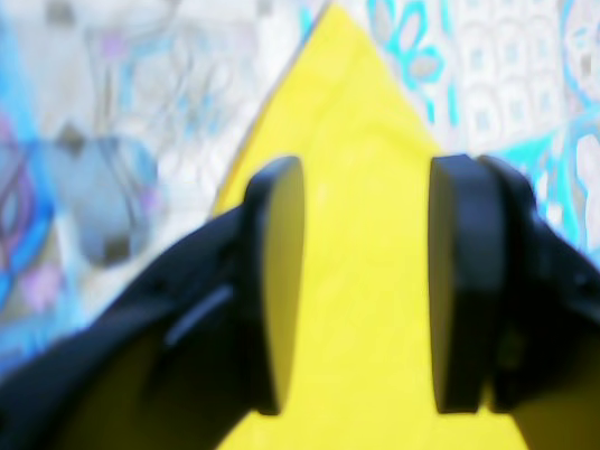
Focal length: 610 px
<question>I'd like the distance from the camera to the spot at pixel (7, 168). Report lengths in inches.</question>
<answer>6.9</answer>
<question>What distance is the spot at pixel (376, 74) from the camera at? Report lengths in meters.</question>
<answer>0.248</answer>
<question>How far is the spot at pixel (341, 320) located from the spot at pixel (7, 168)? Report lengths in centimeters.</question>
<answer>13.0</answer>
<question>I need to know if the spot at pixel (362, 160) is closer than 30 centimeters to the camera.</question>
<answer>yes</answer>
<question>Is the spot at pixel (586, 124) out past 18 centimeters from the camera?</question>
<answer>yes</answer>
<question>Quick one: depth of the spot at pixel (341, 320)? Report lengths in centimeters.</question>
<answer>24.6</answer>
